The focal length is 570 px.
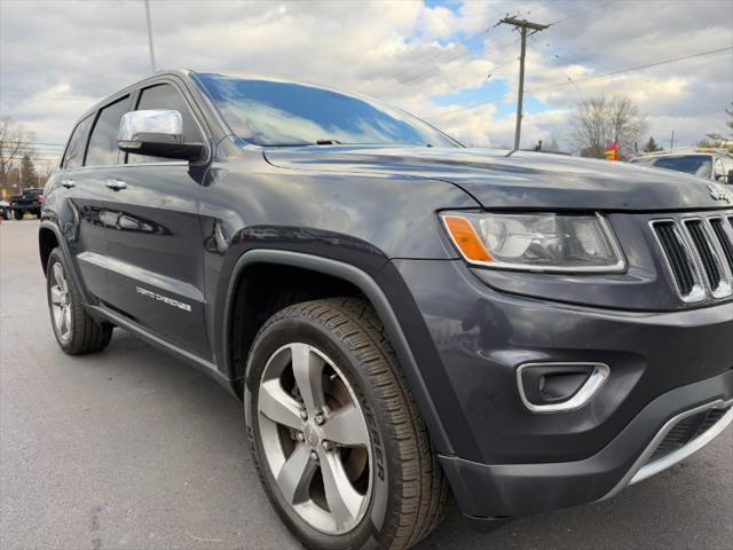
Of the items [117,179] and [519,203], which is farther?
[117,179]

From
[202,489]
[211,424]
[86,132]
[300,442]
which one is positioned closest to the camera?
[300,442]

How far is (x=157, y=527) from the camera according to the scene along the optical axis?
223cm

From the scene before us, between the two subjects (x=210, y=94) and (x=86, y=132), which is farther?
(x=86, y=132)

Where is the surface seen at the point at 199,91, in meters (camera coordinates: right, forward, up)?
(-0.78, 2.67, 0.86)

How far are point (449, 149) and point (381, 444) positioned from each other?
120 cm

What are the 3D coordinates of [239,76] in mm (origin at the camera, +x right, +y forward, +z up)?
(-660, 2971, 1036)

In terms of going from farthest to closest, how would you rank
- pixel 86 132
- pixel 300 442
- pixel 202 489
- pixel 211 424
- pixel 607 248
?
pixel 86 132 → pixel 211 424 → pixel 202 489 → pixel 300 442 → pixel 607 248

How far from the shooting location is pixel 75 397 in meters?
3.57

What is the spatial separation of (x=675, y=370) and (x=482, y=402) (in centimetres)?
52

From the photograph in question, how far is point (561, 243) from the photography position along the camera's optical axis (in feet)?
4.97

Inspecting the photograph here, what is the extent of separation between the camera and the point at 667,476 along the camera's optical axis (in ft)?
8.50

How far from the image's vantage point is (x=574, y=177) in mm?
1641

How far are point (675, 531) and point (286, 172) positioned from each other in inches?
78.6

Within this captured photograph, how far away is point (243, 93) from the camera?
2.77 m

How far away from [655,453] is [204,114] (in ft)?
7.21

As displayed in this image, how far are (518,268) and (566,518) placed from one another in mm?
1317

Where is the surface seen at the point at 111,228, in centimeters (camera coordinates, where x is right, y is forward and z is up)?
(-145, 324, 26)

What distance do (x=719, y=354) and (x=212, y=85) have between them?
2.36 metres

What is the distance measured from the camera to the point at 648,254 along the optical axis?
152 centimetres

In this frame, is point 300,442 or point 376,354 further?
point 300,442

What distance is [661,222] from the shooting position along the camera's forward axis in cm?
162

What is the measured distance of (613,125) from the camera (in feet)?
180
